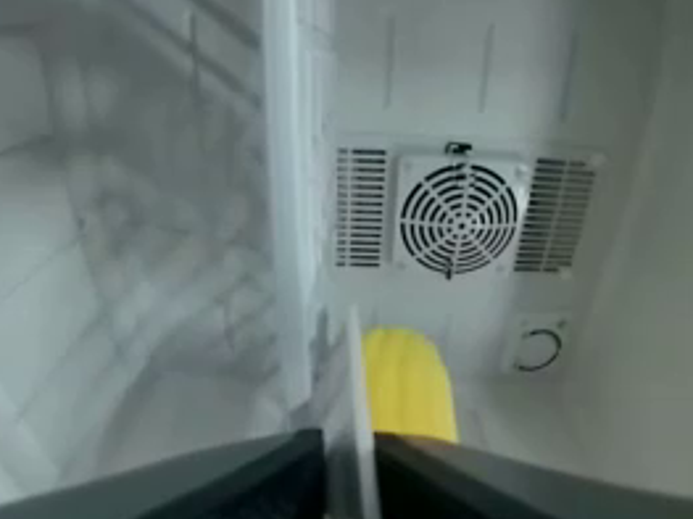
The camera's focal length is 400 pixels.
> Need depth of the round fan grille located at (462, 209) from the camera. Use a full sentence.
Looking through the camera, the round fan grille located at (462, 209) is about 25.4 cm away.
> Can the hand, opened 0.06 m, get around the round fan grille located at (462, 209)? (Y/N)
N
